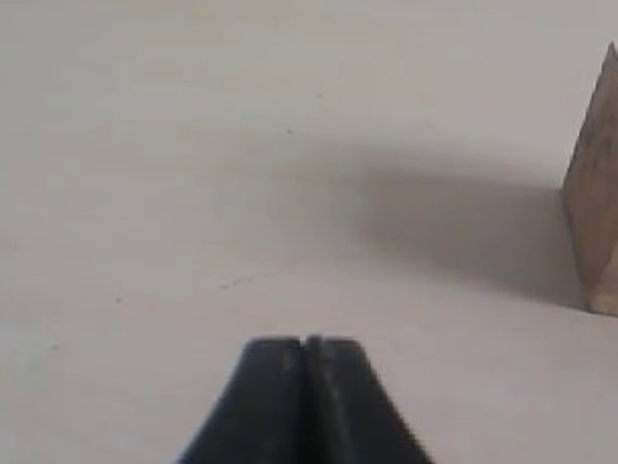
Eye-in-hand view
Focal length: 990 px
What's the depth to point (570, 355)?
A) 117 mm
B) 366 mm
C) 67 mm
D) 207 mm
B) 366 mm
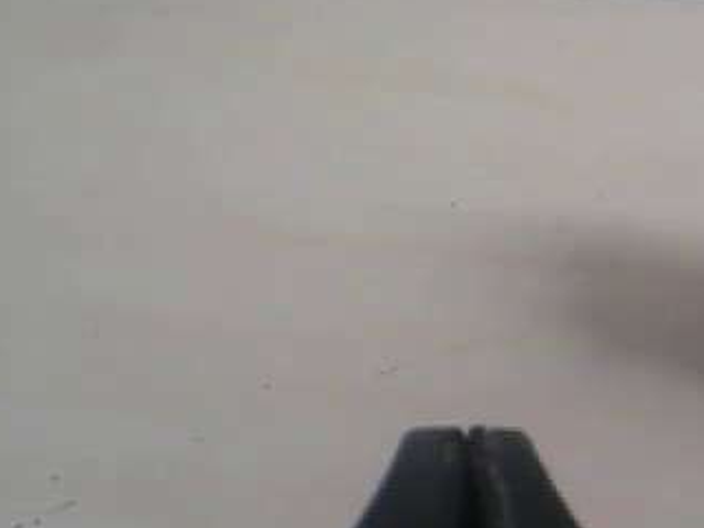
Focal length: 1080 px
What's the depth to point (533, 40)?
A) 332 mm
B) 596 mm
B) 596 mm
